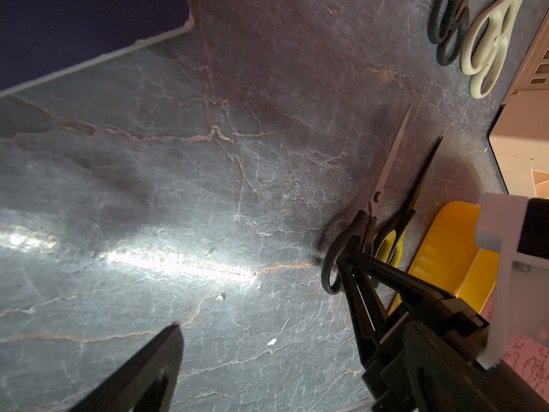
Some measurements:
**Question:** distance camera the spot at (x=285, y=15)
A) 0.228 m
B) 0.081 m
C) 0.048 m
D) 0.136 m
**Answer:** D) 0.136 m

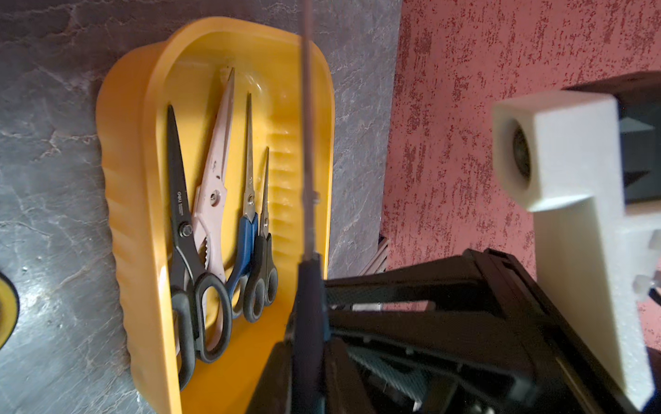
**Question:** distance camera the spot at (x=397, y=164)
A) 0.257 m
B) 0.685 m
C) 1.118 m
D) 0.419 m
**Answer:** B) 0.685 m

